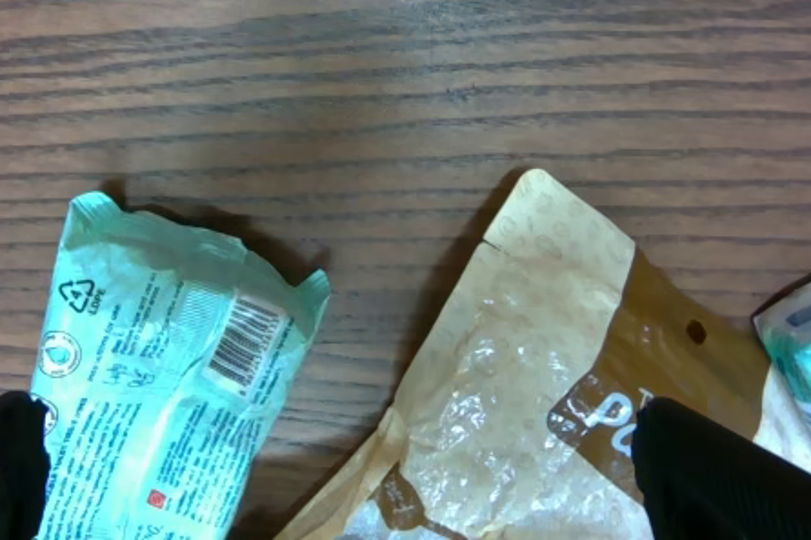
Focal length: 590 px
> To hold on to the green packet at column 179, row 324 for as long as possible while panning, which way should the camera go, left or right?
Left.
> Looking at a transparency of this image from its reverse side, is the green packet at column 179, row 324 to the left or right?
Right.
